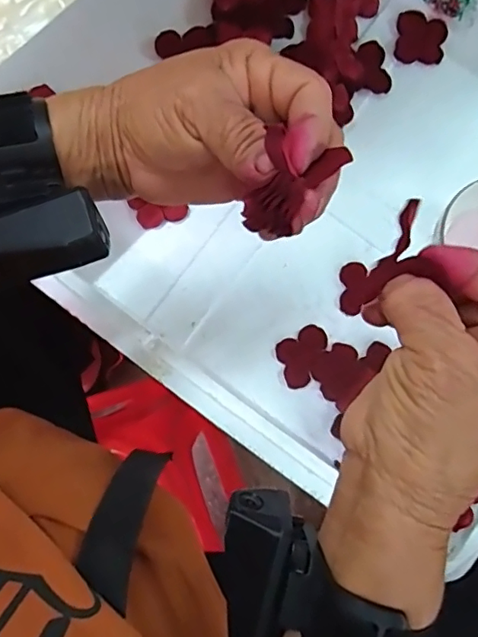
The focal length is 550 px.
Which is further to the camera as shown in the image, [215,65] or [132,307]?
[132,307]

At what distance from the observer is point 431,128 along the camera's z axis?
1.705 ft

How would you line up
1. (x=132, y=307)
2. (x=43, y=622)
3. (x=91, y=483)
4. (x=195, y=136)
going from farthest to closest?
(x=132, y=307) → (x=91, y=483) → (x=195, y=136) → (x=43, y=622)

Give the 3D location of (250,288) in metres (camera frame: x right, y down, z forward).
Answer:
(0.010, -0.027, 0.493)

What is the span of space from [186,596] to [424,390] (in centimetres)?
16.7

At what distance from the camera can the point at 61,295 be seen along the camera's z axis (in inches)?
16.86

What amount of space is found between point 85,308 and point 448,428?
307 millimetres

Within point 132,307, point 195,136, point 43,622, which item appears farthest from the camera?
point 132,307

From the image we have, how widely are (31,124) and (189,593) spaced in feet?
0.80

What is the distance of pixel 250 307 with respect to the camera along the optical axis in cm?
49.0

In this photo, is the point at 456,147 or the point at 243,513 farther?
the point at 456,147

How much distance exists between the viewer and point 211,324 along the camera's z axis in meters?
0.48

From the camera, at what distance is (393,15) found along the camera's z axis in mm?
518

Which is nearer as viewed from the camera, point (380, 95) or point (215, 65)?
point (215, 65)

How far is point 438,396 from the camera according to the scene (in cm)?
20.2

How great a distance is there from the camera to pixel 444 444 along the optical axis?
0.20 metres

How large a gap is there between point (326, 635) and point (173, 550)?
101 mm

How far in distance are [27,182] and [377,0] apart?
0.42 metres

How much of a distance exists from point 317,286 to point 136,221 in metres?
0.17

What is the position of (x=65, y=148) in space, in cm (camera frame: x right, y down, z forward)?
(-8.4, -8.2, 25.6)

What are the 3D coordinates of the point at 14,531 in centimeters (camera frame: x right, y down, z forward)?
(-8.8, 8.3, 21.5)

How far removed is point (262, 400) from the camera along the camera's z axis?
0.48m

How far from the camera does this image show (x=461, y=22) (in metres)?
0.50
